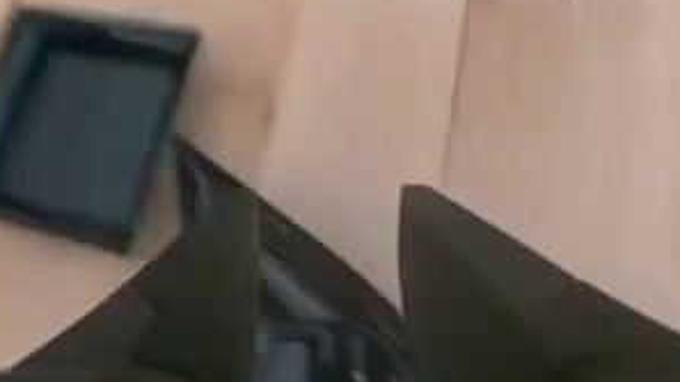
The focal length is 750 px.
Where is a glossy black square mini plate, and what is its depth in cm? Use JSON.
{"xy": [67, 133], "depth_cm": 20.5}
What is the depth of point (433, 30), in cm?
19.9
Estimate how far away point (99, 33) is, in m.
0.211
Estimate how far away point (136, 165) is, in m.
0.196
